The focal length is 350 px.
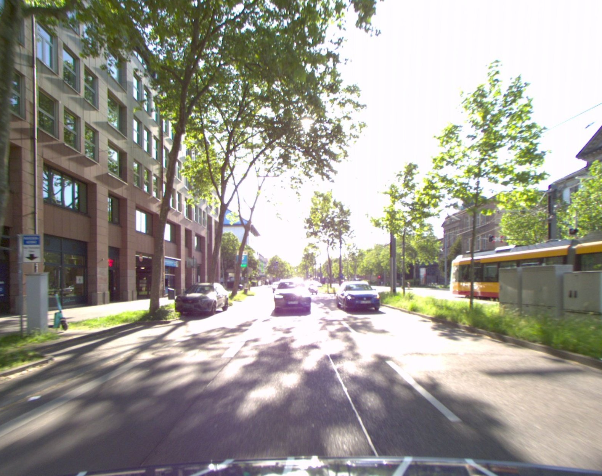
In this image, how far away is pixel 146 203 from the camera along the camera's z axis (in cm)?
2772

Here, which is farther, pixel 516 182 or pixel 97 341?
pixel 516 182

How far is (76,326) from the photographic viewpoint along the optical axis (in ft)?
37.9

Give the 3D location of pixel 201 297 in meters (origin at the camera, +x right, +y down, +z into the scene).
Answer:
(-4.68, 2.80, 15.77)

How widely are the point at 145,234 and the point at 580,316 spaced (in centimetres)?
2758

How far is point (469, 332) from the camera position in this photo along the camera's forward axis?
28.7 feet

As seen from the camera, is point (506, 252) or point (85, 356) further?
point (506, 252)

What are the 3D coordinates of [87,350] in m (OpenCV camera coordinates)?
(-5.35, 2.81, 8.22)

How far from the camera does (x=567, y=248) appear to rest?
16881 mm

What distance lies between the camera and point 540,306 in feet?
33.7

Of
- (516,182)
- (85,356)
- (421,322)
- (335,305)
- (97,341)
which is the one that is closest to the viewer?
(85,356)

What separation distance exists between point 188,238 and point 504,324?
117ft

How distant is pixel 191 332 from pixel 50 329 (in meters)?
4.03

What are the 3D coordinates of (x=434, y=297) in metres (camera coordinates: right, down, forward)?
(6.40, 2.93, 16.72)

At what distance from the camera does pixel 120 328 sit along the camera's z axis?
37.5 ft

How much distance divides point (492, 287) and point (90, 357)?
22.7 meters

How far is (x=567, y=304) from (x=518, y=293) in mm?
1913

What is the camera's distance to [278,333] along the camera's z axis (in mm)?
10878

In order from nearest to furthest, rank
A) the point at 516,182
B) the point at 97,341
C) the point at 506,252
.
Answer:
the point at 97,341, the point at 516,182, the point at 506,252

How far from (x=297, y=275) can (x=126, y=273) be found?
12531 millimetres

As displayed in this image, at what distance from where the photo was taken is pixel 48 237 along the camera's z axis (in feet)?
57.1

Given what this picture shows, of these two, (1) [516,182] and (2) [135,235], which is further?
(2) [135,235]

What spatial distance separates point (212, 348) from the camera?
8.54 m
